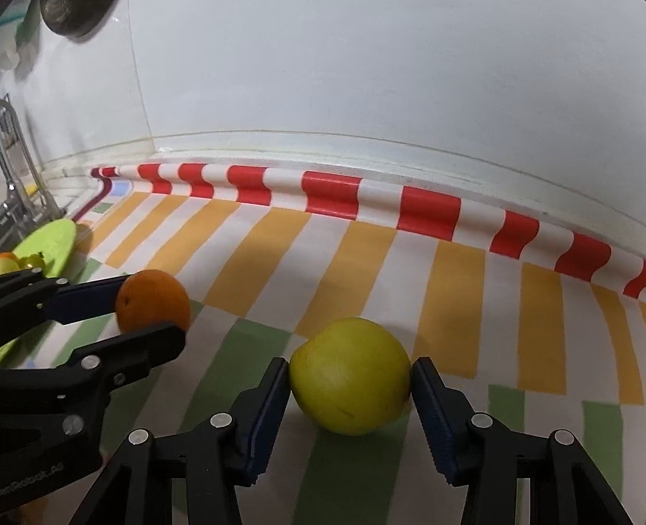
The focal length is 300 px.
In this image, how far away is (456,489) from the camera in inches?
3.60

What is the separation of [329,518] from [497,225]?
20.2cm

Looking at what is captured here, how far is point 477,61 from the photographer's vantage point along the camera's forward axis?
13.6 centimetres

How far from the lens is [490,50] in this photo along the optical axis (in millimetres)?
127

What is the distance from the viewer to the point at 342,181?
8.12 inches

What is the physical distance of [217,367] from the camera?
146 mm

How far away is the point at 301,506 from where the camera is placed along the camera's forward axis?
94mm

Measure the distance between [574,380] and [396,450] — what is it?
0.118 metres

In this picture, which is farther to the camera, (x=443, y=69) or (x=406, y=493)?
(x=443, y=69)

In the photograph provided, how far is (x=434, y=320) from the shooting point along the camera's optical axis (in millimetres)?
160

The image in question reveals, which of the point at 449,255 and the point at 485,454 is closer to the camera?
the point at 485,454

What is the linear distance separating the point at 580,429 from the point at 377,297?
0.494 ft

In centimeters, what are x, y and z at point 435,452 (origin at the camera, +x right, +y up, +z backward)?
(3.4, -5.8, -7.2)

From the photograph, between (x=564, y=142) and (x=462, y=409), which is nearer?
(x=462, y=409)

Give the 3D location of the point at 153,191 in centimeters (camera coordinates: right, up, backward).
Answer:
(-19.9, 8.6, -29.9)

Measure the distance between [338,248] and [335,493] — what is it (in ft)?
0.505

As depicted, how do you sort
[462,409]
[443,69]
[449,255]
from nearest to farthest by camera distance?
[462,409]
[443,69]
[449,255]

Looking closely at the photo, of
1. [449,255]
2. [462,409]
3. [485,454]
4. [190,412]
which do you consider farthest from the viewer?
[449,255]

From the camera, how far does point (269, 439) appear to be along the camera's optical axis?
8.1 cm

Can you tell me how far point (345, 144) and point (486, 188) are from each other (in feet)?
0.362

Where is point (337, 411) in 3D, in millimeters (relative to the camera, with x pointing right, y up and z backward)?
(4, -53, -95)

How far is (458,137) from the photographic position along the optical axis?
7.00 inches

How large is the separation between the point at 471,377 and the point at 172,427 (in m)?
0.159
